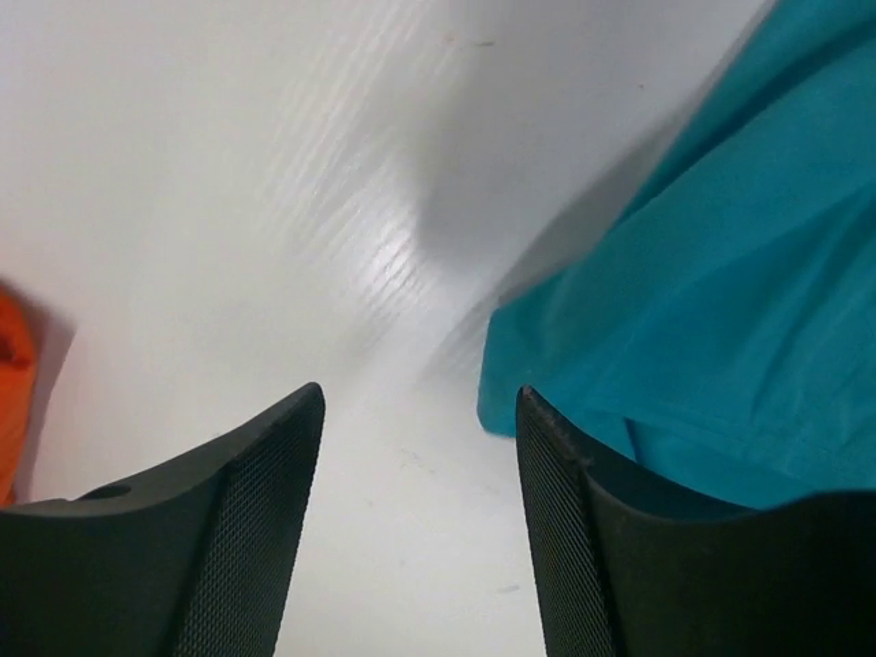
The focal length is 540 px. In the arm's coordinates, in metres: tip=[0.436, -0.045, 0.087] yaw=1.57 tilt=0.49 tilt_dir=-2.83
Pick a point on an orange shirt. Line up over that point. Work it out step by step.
Orange shirt: pixel (11, 385)
Spot straight below the gripper: (454, 303)
Error right in the image: about -0.188 m
Error up in the image: about -0.037 m
Image right, in the arm's axes = (cos(yaw), sin(yaw)) = (cos(1.57), sin(1.57)) = (0.001, 1.000)
Image up, in the arm's axes = (-sin(yaw), cos(yaw)) = (-1.000, 0.001)
Move = error right * image right + error up * image up = -0.188 * (0.001, 1.000) + (-0.037) * (-1.000, 0.001) = (0.037, -0.188) m
Goal = tip + move = (0.436, -0.045) + (0.037, -0.188) = (0.473, -0.233) m
Length of the move = sqrt(0.037^2 + (-0.188)^2) = 0.192 m
Already lined up (within 0.02 m)? 0.192 >= 0.02, so no
